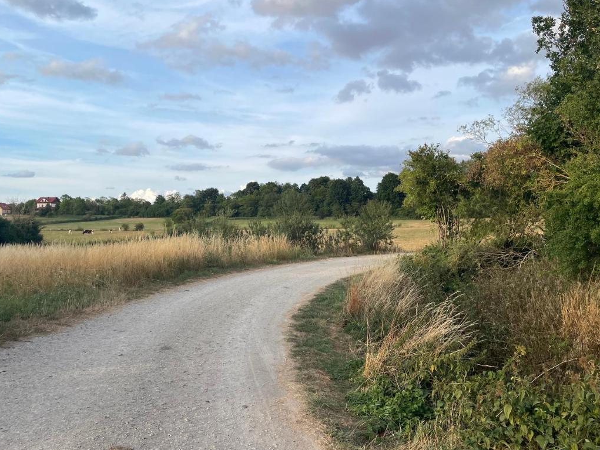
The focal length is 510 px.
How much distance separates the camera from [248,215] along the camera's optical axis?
36.5 m

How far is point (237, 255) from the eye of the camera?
1988cm

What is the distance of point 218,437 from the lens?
461 cm

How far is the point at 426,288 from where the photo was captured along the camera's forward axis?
11.7 meters

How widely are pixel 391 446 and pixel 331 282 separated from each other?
35.7ft

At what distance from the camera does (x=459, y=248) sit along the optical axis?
51.0 ft

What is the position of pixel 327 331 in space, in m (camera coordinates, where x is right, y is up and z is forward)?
(0.50, -1.96, 9.31)

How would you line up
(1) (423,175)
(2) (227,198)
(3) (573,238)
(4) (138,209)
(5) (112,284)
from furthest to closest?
(4) (138,209) > (2) (227,198) > (1) (423,175) > (5) (112,284) > (3) (573,238)

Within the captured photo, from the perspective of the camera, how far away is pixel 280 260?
22200 millimetres

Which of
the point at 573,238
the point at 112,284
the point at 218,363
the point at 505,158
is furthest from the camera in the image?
the point at 505,158

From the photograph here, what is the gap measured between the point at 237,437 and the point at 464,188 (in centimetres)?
1724

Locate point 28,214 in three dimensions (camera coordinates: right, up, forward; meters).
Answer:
(-17.62, 0.70, 33.06)

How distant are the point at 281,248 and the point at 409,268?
9.93 meters

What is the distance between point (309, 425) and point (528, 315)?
18.7 ft

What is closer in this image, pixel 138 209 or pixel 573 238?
pixel 573 238

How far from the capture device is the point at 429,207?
2090 centimetres

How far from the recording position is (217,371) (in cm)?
658

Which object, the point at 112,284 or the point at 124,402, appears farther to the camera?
the point at 112,284

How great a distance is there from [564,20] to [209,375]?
42.2 feet

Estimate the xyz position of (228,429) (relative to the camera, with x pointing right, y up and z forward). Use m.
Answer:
(-0.67, -1.94, 4.80)

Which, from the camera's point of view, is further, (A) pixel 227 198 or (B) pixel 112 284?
(A) pixel 227 198

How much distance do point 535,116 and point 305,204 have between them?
662 inches

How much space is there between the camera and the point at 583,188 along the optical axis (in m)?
9.55
